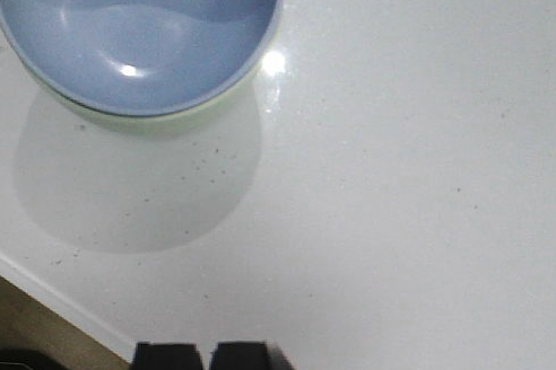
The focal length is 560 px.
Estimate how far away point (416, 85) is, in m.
0.320
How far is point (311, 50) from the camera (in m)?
0.328
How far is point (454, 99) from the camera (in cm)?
31.7
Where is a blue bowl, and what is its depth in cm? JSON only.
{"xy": [126, 45], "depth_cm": 33.1}
